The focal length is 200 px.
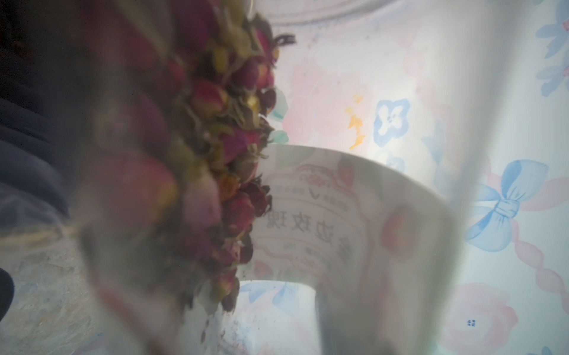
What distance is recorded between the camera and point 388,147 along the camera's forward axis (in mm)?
301

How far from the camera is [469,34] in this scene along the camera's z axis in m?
0.245

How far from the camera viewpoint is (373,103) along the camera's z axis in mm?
287

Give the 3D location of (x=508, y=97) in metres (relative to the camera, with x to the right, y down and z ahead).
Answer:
(0.318, -0.100, 0.267)

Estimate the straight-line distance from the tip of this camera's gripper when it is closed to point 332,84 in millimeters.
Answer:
277

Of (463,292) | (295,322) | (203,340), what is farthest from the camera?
(295,322)

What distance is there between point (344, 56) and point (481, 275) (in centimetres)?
39.5

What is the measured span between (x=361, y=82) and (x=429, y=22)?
9.6 cm

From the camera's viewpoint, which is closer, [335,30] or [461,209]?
[335,30]

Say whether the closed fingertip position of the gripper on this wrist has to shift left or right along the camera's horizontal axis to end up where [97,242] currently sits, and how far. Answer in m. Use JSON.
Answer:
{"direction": "left", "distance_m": 0.046}

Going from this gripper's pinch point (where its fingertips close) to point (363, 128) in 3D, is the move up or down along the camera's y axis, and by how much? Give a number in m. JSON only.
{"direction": "up", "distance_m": 0.119}

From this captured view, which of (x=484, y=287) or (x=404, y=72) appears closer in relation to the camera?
(x=404, y=72)

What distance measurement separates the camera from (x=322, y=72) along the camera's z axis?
288mm

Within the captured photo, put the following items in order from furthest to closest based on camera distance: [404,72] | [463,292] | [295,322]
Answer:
[295,322]
[463,292]
[404,72]

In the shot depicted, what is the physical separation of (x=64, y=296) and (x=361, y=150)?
1.819 ft

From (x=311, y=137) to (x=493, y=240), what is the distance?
0.319 meters

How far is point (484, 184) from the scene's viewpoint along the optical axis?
0.970 ft

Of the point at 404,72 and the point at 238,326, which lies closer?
the point at 404,72

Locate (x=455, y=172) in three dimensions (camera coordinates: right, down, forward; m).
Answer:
(0.275, -0.007, 0.297)

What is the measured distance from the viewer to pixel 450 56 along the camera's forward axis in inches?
10.00

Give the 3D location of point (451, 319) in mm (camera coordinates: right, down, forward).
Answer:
(322, 236, 356)

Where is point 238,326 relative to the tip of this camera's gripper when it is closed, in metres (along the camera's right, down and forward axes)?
(-0.076, 0.259, 0.349)

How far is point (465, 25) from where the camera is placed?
24.4 cm

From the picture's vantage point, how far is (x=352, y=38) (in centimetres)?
27.0

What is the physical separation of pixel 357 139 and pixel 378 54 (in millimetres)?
108

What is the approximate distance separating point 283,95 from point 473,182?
0.310m

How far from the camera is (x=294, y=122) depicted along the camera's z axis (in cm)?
31.6
